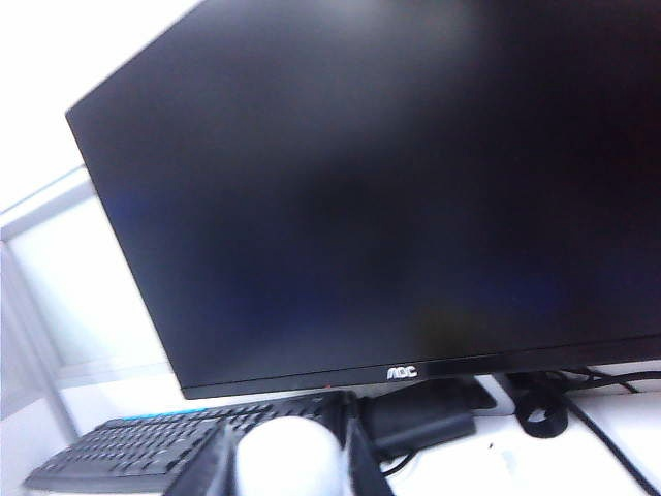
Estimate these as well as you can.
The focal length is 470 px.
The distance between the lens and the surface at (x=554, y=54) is 25.6 cm.
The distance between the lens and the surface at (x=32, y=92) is 68.8 cm.
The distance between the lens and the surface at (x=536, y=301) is 29.9 cm.
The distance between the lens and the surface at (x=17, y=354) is 79.2 cm.
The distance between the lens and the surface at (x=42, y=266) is 75.0 cm.
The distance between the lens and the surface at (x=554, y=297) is 29.3 cm.
